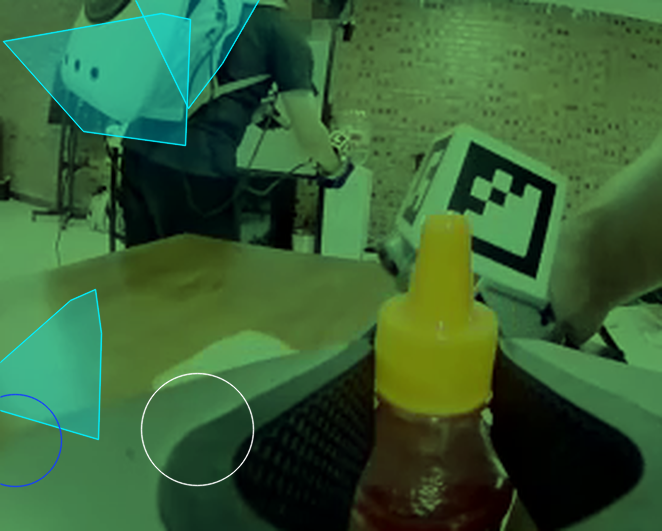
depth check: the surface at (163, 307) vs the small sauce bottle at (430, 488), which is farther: The surface at (163, 307).
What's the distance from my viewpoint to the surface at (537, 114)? Approximately 2.54 meters.
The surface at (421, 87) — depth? Approximately 2.76 meters.
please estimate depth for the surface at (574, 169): Approximately 2.58 meters.
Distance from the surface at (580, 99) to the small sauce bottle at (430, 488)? Approximately 3.41 meters.
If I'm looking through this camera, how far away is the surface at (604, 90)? Approximately 2.30 meters.
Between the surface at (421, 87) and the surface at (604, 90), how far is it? Approximately 1.68 meters.
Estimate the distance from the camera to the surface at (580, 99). Approximately 2.39 meters.
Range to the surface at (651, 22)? Approximately 1.98 meters.
